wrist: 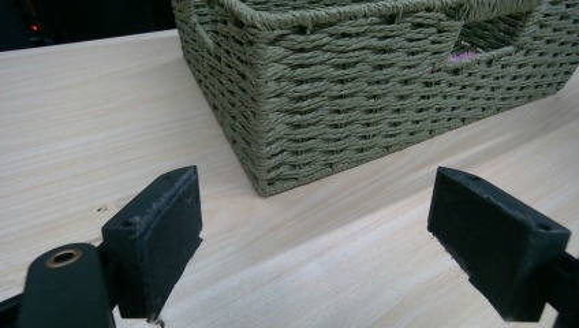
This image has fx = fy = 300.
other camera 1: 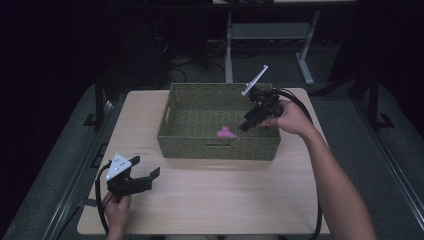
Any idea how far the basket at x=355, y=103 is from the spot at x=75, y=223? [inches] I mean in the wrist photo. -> Around 8.1 inches.
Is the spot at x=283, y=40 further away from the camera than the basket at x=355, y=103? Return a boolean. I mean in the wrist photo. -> False
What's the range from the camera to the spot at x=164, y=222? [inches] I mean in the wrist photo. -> Around 3.0 inches.
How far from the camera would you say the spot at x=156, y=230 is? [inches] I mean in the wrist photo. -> Around 2.8 inches.
